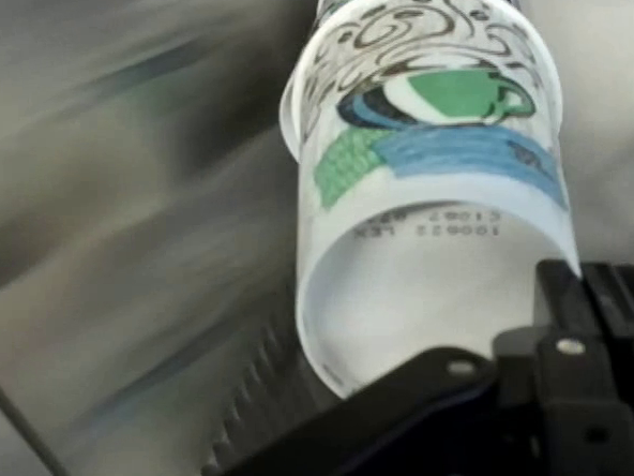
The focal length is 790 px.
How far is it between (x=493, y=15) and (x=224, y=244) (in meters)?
0.165

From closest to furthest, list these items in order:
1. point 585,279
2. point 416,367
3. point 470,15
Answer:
point 416,367 < point 585,279 < point 470,15

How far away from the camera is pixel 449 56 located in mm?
204

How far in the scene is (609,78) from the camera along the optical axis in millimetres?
554

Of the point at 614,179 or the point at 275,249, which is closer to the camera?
the point at 275,249

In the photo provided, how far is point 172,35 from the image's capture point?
0.348 metres

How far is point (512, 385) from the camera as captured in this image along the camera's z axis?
0.123 m

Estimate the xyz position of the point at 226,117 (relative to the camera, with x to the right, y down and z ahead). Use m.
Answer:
(-0.041, -0.056, 0.374)

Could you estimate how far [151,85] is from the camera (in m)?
0.329

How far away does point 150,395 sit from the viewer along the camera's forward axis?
0.948ft

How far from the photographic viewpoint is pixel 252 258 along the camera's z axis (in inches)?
14.21

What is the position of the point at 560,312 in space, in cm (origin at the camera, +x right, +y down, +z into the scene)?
(4.4, 1.4, 13.8)

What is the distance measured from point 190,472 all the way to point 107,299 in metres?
0.069

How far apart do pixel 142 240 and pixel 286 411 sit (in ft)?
0.329

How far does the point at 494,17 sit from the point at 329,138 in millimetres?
69

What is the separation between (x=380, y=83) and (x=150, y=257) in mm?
139

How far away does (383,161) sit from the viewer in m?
0.177

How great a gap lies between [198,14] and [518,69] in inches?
7.84

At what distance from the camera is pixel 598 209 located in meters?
0.622

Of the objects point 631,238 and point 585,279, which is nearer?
point 585,279

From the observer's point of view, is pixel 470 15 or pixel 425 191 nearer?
pixel 425 191

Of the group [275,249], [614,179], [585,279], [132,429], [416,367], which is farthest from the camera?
[614,179]

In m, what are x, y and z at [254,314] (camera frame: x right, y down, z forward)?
(-0.026, 0.033, 0.351)
